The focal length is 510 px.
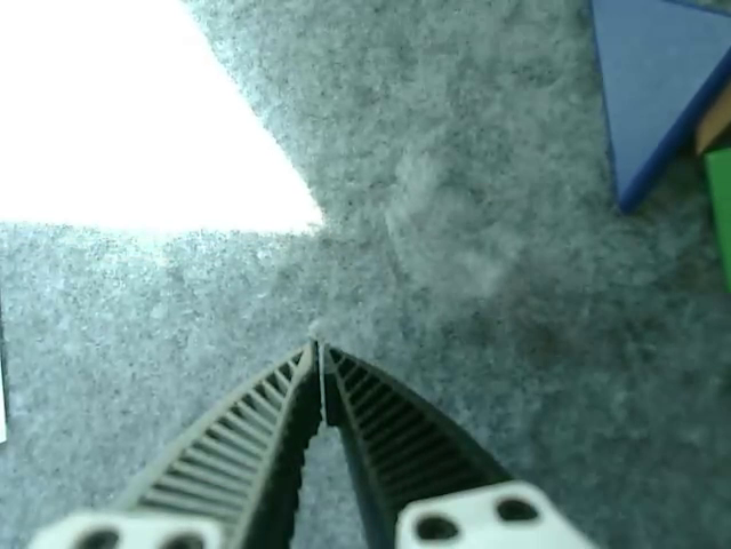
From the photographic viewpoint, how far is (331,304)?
15.3 centimetres

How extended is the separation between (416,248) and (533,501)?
0.281 ft

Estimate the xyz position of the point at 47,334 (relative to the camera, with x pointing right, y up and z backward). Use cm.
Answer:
(-11.4, -2.1, -18.5)

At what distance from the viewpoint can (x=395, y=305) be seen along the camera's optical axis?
0.146 metres

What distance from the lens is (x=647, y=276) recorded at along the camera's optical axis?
12.7 centimetres

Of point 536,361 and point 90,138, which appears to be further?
point 90,138

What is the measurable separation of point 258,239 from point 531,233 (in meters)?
0.083

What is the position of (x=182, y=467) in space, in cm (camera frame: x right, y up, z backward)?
(-3.0, -3.2, -8.6)

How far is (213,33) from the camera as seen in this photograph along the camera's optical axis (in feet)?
0.605

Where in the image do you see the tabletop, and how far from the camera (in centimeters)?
[481, 228], 14.2 centimeters

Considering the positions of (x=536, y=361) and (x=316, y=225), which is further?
(x=316, y=225)

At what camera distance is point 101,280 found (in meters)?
0.181

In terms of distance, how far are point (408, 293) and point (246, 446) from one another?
0.226ft

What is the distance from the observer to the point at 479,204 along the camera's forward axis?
0.472 ft

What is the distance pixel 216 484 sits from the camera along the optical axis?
0.083 m

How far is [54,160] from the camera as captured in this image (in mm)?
198

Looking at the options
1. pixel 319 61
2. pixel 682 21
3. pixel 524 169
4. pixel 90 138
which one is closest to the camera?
pixel 682 21

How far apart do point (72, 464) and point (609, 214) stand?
0.182m
